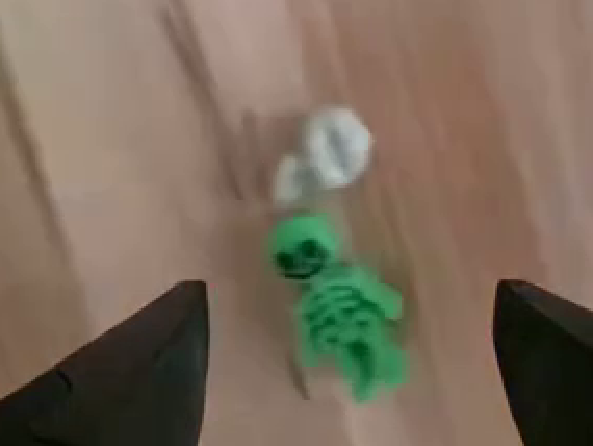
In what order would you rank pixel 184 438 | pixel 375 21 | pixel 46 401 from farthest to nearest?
pixel 375 21 > pixel 184 438 > pixel 46 401

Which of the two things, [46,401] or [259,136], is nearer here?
[46,401]

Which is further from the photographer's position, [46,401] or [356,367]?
[356,367]

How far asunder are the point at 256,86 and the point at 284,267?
3.3 cm

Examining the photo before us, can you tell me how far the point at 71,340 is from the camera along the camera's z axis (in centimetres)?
13.5

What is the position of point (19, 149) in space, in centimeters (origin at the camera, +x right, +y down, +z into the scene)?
(-5.3, -1.4, 12.9)

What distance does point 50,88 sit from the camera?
126 millimetres

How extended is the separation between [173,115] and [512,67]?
0.060 m

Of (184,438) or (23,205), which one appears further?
(23,205)

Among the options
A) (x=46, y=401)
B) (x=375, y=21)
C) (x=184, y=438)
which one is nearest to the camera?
(x=46, y=401)

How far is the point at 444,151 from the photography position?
11.7 centimetres

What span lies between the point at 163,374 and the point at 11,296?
0.070m

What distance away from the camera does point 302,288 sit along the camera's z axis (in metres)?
0.119

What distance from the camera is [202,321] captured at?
0.097 m

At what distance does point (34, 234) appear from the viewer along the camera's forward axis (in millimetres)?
132

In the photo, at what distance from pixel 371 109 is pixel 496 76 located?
0.072 feet

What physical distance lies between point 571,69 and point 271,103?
0.051 metres

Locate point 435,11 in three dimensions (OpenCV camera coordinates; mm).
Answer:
(24, -36, 113)

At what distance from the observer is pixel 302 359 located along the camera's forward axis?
128 millimetres

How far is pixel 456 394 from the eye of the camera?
124 millimetres

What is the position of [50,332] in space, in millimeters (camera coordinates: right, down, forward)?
(-49, 22, 135)

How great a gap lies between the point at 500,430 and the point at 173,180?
0.247 ft

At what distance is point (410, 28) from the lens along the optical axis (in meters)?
0.114
